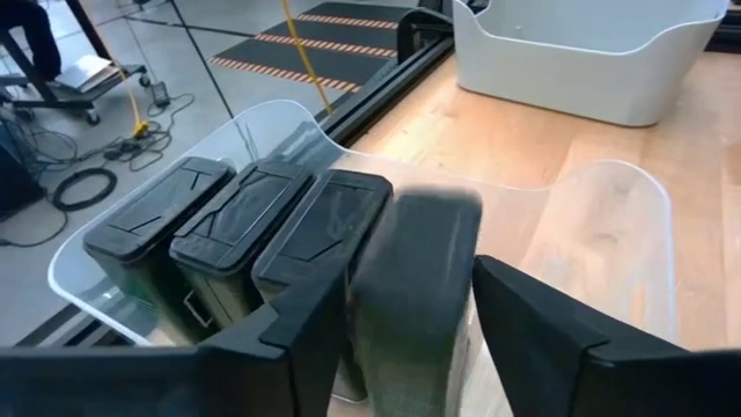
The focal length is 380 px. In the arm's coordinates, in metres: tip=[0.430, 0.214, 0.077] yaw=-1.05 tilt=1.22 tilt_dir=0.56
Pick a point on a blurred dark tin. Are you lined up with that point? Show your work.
Blurred dark tin: pixel (418, 278)
Going straight down, the gripper lands at: (408, 277)
Error right in the image ≈ 0.003 m
Error up in the image ≈ -0.007 m
Image right, in the arm's axes = (cos(yaw), sin(yaw)) = (cos(-1.05), sin(-1.05)) = (0.498, -0.867)
Image up, in the arm's axes = (-sin(yaw), cos(yaw)) = (0.867, 0.498)
Move = error right × image right + error up × image up = 0.003 × (0.498, -0.867) + (-0.007) × (0.867, 0.498) = (-0.005, -0.006) m
Target = tip + move = (0.430, 0.214) + (-0.005, -0.006) = (0.425, 0.208) m
Length of the move = √((-0.005)² + (-0.006)²) = 0.008 m
Lined up (within 0.02 m)? 0.008 < 0.02, so yes
